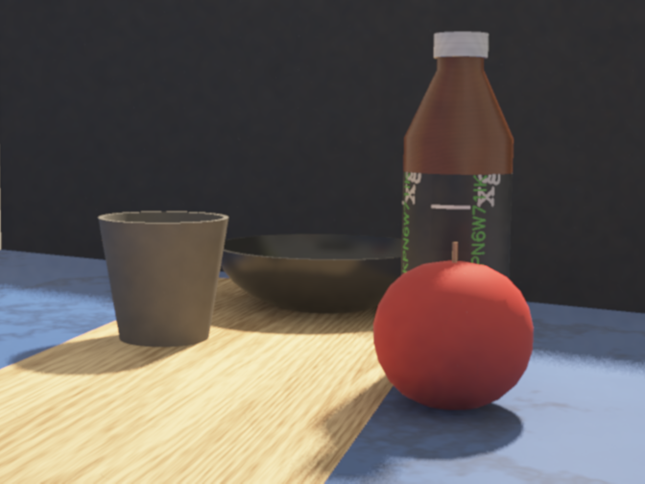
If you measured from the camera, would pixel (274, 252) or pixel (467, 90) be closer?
pixel (467, 90)
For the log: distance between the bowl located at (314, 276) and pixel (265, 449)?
0.290 m
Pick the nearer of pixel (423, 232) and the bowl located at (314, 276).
pixel (423, 232)
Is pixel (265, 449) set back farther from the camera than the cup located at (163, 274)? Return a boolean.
false
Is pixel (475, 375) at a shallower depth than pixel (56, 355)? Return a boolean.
true
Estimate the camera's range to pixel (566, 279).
0.938 m
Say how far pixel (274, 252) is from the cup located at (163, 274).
0.245 m
